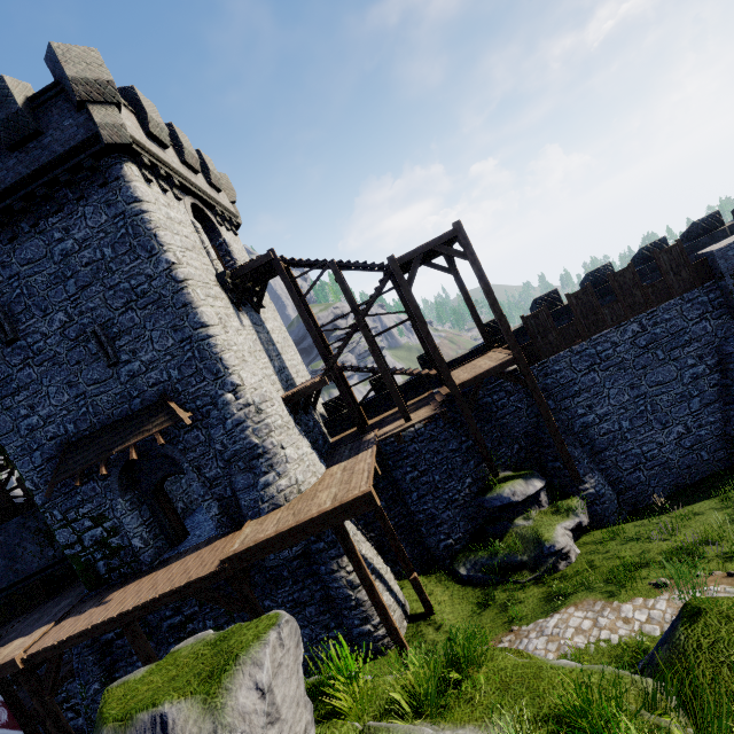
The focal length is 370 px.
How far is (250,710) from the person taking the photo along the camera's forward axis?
3.47 meters

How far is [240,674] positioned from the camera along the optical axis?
364cm

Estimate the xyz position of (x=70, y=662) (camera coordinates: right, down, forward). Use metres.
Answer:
(-13.76, 13.70, 17.03)

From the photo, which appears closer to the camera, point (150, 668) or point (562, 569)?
point (150, 668)

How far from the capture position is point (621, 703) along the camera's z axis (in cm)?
403

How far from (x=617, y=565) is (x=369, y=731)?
11.3m

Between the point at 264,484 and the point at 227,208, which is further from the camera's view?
the point at 227,208

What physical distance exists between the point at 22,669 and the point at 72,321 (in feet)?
38.1

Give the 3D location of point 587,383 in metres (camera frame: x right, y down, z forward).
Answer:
(9.79, 0.74, 16.28)

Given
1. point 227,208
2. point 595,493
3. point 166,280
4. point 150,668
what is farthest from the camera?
point 227,208

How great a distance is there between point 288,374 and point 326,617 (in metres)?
10.8

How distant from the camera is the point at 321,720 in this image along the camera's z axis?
520 centimetres

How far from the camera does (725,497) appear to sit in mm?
14086

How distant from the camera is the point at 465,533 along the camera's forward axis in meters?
15.3

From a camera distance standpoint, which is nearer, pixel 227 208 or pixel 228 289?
pixel 228 289

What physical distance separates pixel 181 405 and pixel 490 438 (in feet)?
42.0

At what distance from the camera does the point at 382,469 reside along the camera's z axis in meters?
16.1

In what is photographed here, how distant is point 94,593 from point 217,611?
5.23m

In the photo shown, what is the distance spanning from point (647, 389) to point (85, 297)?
75.9 feet

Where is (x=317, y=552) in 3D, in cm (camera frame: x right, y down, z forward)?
(-177, 658, 1303)

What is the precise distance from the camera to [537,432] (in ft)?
54.0

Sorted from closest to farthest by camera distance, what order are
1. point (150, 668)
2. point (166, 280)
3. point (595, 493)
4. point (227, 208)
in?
point (150, 668)
point (166, 280)
point (595, 493)
point (227, 208)

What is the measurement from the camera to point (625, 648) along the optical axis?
354 inches
